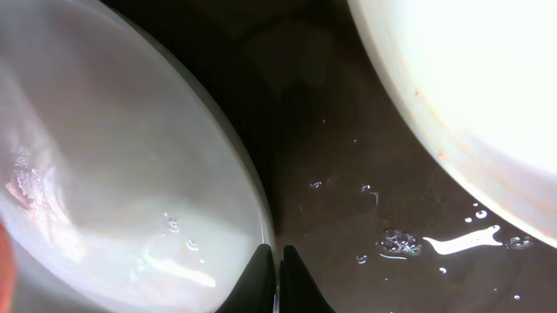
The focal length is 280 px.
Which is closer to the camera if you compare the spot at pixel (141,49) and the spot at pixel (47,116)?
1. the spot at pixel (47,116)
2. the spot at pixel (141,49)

2

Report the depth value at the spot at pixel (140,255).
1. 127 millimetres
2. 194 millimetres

1

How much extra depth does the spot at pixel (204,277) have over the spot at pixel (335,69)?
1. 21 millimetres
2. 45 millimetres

2

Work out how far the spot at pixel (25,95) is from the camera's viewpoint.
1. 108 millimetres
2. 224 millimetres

1

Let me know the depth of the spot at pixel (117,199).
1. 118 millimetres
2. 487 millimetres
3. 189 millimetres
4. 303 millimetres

1

